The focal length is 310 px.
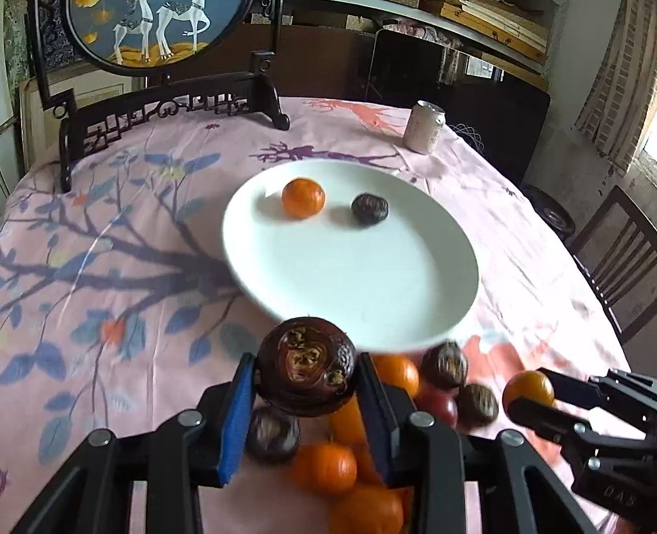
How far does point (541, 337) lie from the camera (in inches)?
11.03

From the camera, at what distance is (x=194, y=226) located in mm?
299

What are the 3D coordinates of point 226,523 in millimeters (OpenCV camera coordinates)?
(-59, 157, 134)

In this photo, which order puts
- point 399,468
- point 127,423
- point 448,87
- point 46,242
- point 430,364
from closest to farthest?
point 399,468, point 127,423, point 430,364, point 46,242, point 448,87

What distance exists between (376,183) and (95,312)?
33.7cm

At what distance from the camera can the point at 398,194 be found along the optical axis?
367mm

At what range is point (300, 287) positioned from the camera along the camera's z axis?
264 mm

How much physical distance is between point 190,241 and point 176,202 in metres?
0.072

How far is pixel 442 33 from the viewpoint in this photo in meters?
1.053

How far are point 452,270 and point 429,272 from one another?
0.98 inches

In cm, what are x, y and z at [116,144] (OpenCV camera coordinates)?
(-34.1, -20.7, 39.3)

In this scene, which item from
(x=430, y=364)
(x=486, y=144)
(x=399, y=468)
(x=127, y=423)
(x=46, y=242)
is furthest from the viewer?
(x=486, y=144)

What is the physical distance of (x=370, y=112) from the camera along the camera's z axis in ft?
2.069

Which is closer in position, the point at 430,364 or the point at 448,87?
the point at 430,364

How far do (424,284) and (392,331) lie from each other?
72 mm

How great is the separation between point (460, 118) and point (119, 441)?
144.2 centimetres

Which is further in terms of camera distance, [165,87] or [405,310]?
[165,87]

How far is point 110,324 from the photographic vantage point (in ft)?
0.680

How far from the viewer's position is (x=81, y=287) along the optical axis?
0.734ft

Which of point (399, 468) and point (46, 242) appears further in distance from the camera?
point (46, 242)

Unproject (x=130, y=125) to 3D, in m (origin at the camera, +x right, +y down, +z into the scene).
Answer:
(-0.308, -0.231, 0.382)

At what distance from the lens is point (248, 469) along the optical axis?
0.533 ft

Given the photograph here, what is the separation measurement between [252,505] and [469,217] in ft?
1.346
